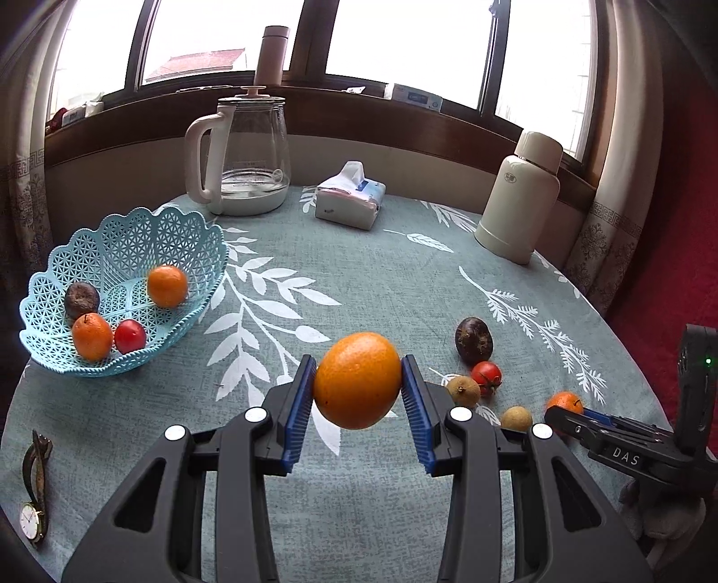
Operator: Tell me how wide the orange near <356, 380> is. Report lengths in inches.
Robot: My estimate is 1.4 in.
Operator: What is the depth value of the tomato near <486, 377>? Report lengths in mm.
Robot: It's about 197 mm away.
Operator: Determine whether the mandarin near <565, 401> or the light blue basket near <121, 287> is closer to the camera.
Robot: The closer one is the mandarin.
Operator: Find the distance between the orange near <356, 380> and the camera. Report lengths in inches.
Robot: About 4.0 in from the camera.
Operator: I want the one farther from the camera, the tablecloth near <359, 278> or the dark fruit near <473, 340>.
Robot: The tablecloth, I'd say.
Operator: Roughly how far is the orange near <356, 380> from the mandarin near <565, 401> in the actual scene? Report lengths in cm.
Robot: Estimated: 19.9 cm.
